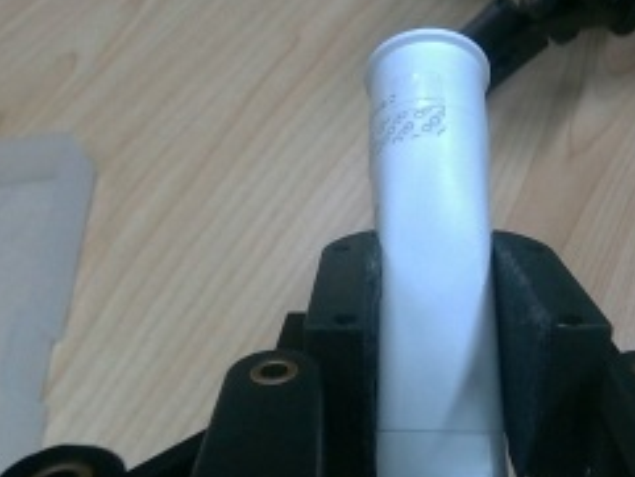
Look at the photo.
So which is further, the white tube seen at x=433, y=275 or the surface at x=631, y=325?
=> the surface at x=631, y=325
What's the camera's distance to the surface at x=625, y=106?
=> about 20.1 cm
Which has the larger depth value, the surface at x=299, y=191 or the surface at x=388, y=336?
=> the surface at x=299, y=191
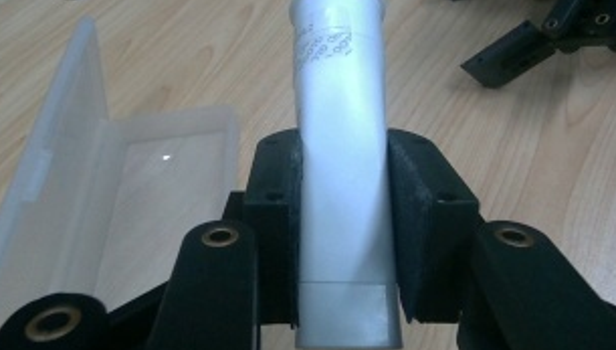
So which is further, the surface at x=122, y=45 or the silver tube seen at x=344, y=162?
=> the surface at x=122, y=45
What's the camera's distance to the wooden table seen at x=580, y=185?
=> about 20.6 cm
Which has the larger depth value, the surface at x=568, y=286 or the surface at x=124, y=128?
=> the surface at x=124, y=128
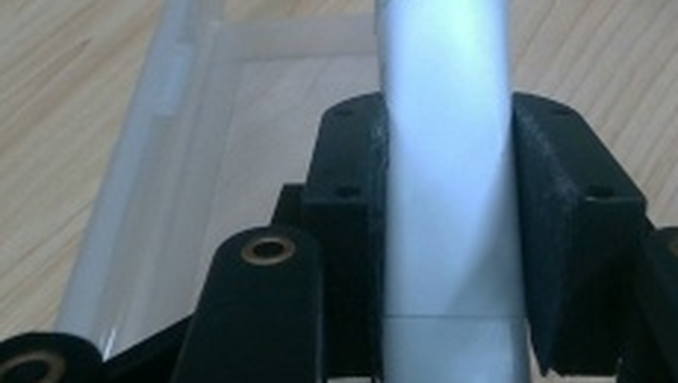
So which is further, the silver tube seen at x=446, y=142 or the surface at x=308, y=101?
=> the surface at x=308, y=101
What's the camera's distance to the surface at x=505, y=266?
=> about 9.1 cm
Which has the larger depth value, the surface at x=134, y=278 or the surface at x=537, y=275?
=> the surface at x=134, y=278
